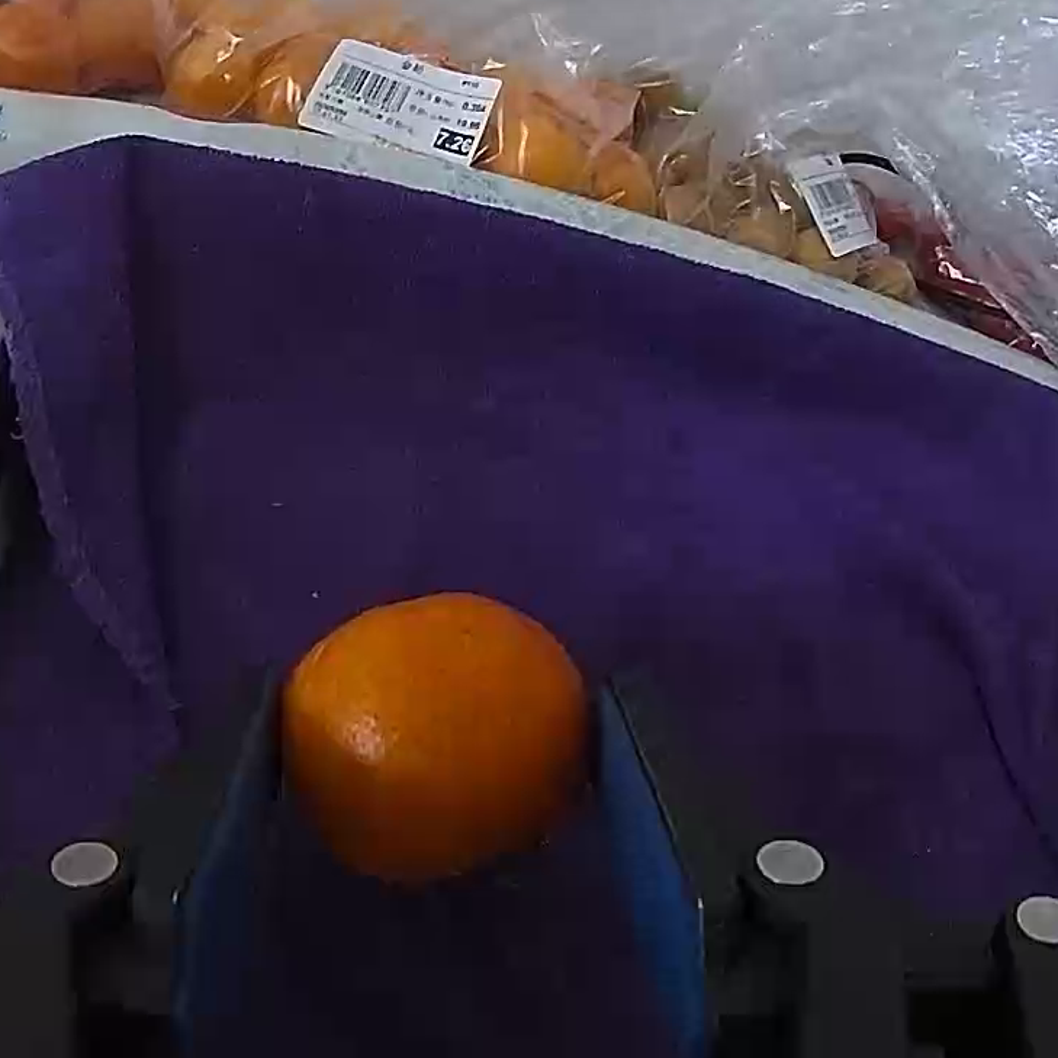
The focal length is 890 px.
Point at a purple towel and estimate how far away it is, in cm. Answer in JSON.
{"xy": [880, 562], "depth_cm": 20.6}
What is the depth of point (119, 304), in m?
0.166
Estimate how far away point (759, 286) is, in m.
0.225
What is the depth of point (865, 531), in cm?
21.1
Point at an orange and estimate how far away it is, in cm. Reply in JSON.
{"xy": [436, 719], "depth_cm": 9.8}
